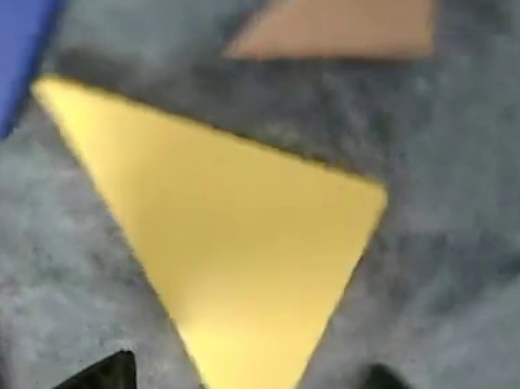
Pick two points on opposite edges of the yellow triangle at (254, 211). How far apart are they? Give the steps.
True size ≈ 4.2 cm
Edge pixels: (146, 272), (332, 168)
Apparent size = sqrt((332 - 146)^2 + (272 - 168)^2) = 213 px
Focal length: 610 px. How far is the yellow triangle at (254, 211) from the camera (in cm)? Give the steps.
Distance from the camera = focal length * true size / apparent size = 610 * 4.2 / 213 = 12.0 cm
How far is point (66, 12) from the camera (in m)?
0.116
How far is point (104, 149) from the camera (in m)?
0.118
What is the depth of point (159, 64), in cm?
11.9
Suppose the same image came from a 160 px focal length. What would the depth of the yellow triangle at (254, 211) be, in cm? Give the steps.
Distance from the camera = focal length * true size / apparent size = 160 * 4.2 / 213 = 3.2 cm
